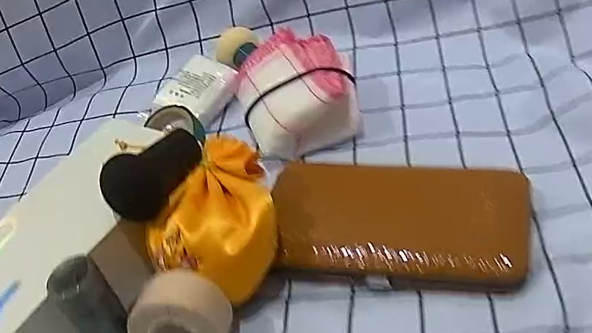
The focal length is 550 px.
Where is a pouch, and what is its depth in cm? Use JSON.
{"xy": [220, 223], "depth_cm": 26.8}
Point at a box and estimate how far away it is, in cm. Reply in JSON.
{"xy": [43, 267], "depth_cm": 26.8}
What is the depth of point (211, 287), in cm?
26.1
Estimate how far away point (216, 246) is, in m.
0.263
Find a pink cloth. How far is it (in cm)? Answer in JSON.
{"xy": [301, 91], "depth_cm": 34.8}
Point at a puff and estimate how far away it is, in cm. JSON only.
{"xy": [150, 176], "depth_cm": 27.1}
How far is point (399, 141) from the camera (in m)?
0.368
